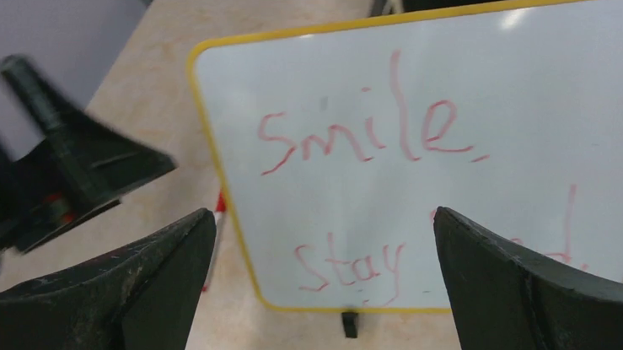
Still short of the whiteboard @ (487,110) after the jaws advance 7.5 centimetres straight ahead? yes
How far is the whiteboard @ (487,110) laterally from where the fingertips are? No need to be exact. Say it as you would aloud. right: eleven centimetres
